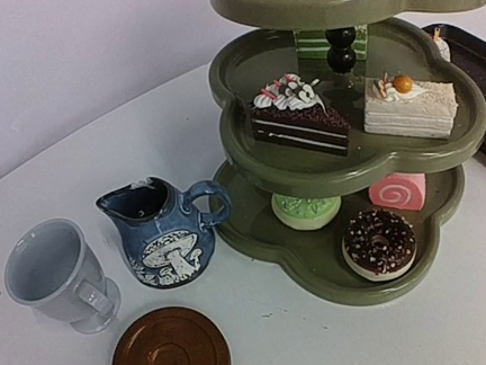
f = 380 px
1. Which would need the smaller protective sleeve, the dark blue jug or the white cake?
the white cake
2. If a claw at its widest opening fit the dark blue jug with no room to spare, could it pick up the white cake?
yes
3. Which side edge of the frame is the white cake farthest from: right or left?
left
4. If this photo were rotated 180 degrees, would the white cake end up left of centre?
yes
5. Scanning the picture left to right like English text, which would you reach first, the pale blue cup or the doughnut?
the pale blue cup
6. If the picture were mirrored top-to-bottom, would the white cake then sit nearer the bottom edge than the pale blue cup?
yes
